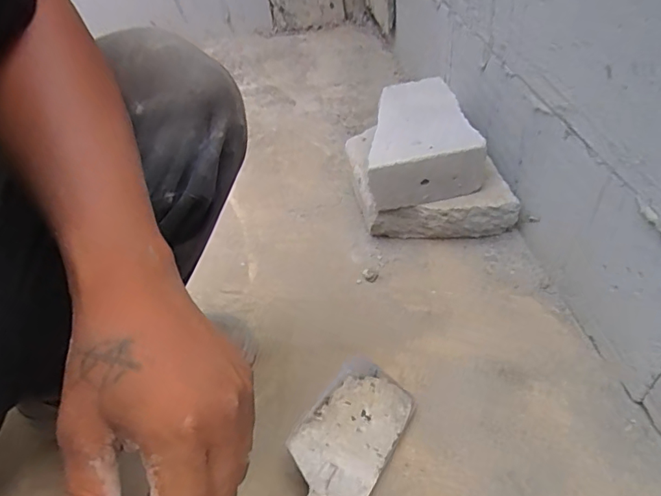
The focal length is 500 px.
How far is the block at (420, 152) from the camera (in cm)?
71.7
